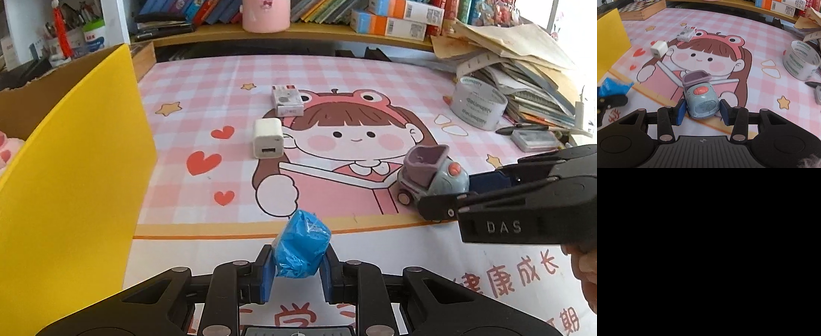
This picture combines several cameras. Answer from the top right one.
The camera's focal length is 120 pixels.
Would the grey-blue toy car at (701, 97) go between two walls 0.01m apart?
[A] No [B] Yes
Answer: A
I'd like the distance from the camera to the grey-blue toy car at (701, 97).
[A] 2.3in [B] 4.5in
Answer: B
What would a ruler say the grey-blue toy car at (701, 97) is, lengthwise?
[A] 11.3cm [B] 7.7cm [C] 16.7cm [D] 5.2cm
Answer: D
